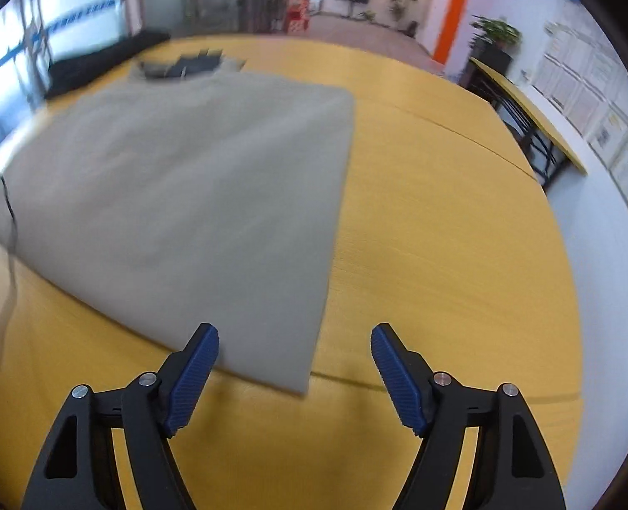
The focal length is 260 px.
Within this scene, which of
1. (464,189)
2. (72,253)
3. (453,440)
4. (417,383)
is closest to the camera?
(453,440)

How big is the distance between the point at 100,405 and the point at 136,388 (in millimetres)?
18

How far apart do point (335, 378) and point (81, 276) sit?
21.5 centimetres

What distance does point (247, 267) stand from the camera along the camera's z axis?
16.9 cm

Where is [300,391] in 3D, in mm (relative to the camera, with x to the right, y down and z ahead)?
(-7, 82, 139)

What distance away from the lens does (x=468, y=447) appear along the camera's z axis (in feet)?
0.399

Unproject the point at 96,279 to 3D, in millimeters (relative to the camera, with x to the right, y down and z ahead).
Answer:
(-171, 19, 148)

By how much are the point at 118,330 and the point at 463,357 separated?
25.3 centimetres

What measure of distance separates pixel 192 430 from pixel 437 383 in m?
0.137

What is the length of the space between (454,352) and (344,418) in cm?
9.4

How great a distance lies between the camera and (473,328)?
0.173m

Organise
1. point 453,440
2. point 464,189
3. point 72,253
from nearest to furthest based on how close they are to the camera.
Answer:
1. point 453,440
2. point 72,253
3. point 464,189

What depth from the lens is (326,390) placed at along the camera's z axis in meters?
0.143

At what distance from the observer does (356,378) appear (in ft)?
0.485

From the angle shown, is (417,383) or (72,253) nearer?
(417,383)

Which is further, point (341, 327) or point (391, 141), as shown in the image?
point (391, 141)

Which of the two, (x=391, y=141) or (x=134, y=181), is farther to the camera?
(x=391, y=141)

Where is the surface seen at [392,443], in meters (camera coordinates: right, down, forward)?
(0.054, 0.121, 0.128)

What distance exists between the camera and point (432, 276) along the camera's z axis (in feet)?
0.635

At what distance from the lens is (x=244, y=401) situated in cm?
13.2

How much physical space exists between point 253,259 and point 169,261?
0.204 feet

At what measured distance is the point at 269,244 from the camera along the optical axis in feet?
0.587

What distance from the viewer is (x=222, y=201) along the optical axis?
189mm
